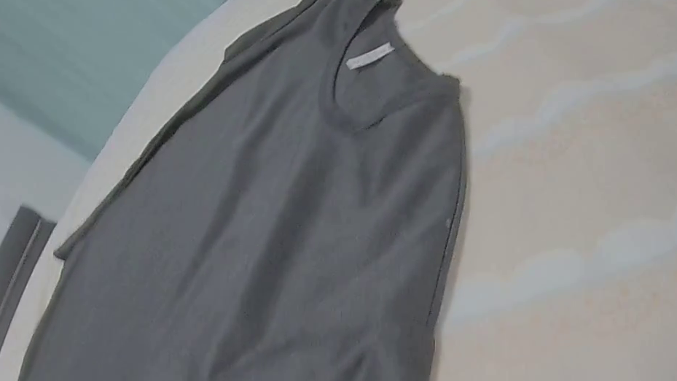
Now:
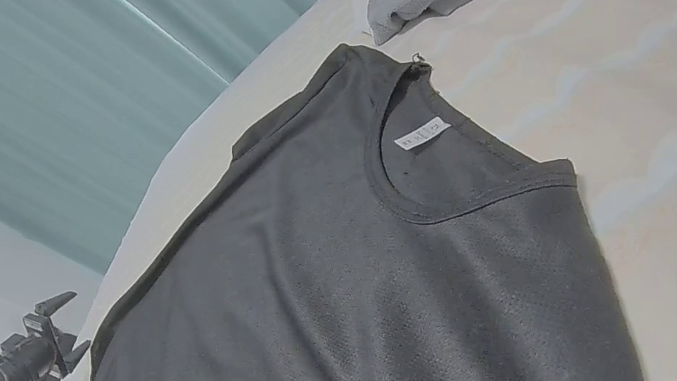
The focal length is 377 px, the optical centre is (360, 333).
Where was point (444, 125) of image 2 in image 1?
[389, 49]
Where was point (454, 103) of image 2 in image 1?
[405, 33]
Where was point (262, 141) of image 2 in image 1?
[251, 49]
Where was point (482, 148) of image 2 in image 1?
[408, 69]
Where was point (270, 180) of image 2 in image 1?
[249, 87]
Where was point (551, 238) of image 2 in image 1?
[431, 155]
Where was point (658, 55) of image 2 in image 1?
[595, 16]
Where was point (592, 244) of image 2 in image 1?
[462, 164]
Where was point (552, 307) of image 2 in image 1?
[410, 208]
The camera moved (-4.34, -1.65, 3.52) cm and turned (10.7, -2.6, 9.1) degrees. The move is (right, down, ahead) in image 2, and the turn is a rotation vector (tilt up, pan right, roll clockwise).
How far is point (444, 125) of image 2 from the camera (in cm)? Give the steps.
Same point in image 1: (389, 49)
Lens distortion: too large to triangulate
Depth ≈ 20.2 cm
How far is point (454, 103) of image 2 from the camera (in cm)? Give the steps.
Same point in image 1: (405, 33)
Lens distortion: too large to triangulate
Depth ≈ 21.3 cm
